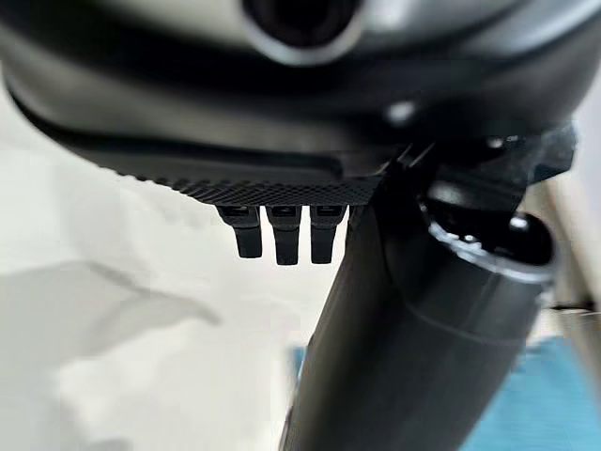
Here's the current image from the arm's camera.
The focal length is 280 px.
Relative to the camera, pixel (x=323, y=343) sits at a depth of 8.0 centimeters.
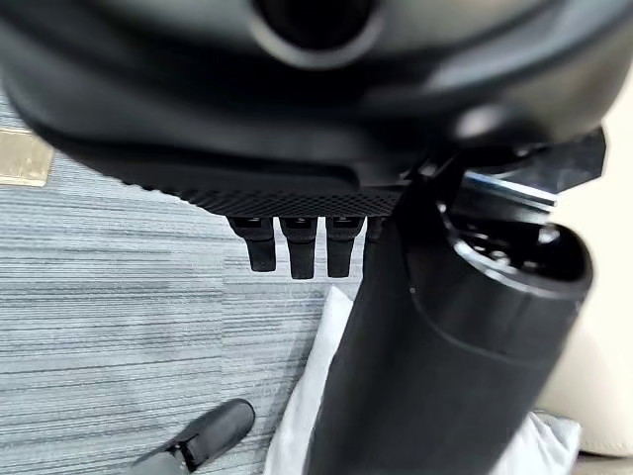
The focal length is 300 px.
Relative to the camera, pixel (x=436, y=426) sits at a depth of 6.4 centimeters.
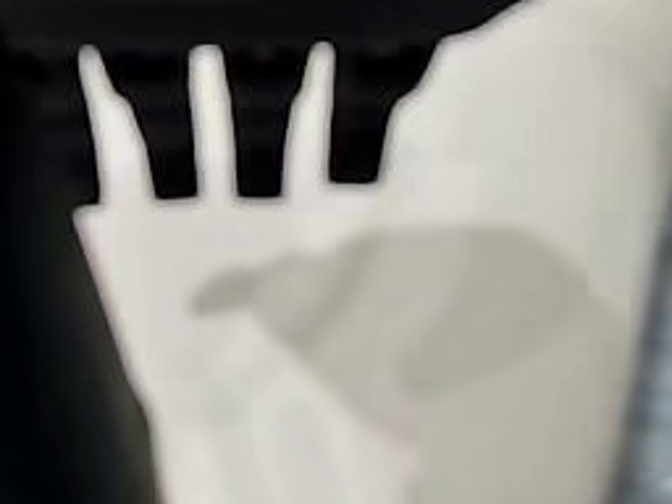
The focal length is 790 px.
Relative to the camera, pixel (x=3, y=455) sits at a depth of 6.7 centimeters.
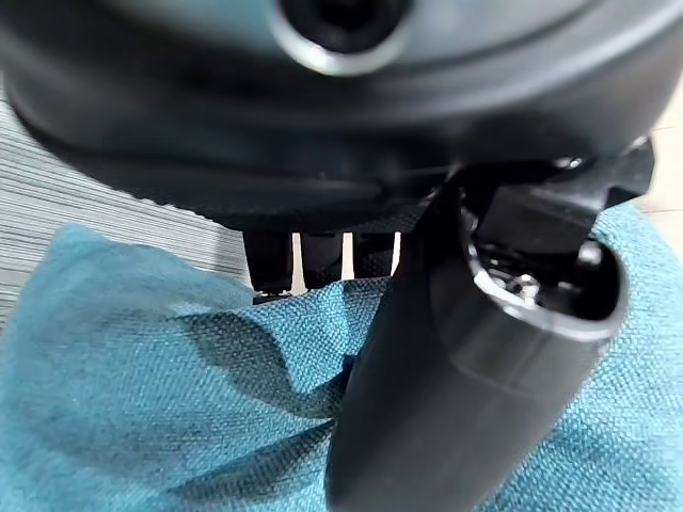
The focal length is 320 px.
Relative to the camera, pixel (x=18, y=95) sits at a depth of 5.2 centimeters.
